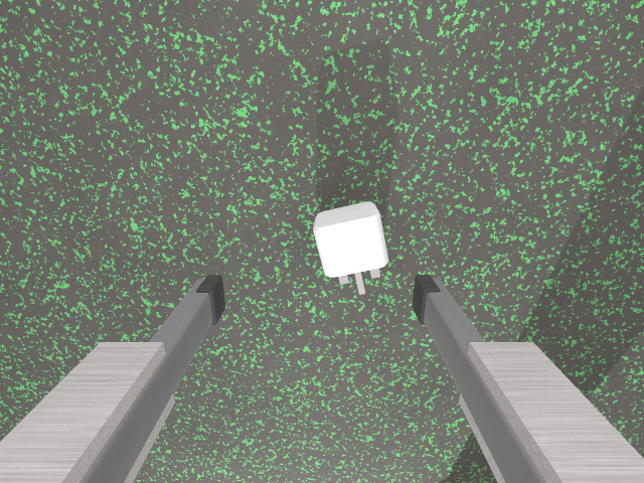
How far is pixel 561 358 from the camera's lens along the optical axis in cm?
25.7

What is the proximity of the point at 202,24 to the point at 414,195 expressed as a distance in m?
0.163

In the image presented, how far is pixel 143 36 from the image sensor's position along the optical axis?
193 millimetres

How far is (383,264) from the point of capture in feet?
0.635

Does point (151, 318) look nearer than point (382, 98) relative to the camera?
No

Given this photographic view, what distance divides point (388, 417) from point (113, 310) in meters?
0.242

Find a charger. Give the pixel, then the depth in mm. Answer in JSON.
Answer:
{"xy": [351, 242], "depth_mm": 189}

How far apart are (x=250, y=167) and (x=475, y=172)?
14.6 centimetres

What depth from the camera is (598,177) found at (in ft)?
0.688

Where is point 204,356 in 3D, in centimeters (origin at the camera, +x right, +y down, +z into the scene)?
(-9.6, 9.4, 27.0)

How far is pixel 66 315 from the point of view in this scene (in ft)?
0.857

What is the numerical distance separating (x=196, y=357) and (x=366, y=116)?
22.6 cm

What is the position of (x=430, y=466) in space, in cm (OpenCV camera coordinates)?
(9.9, 20.5, 30.1)

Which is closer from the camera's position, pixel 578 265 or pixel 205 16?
pixel 205 16

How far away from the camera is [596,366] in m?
0.258

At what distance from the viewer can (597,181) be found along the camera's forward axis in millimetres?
211

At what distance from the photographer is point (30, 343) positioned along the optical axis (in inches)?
10.72

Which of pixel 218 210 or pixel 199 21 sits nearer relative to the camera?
pixel 199 21
